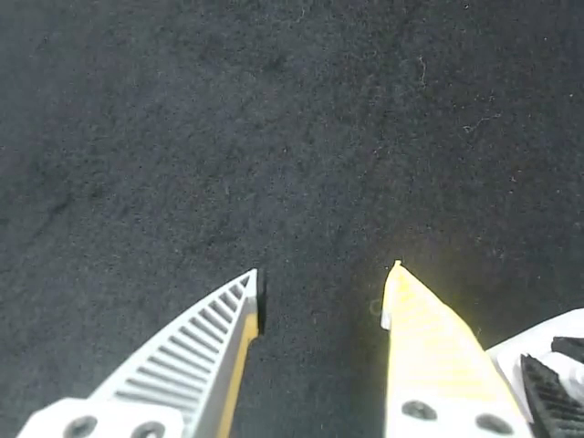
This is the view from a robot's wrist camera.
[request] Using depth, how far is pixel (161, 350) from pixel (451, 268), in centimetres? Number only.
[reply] 14.1
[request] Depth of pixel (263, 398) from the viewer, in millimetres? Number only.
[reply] 175
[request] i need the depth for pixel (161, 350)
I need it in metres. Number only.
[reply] 0.091
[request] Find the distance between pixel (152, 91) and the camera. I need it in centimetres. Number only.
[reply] 21.2
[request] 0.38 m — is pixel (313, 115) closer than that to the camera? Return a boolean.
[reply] true
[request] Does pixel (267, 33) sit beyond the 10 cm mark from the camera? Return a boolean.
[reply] true
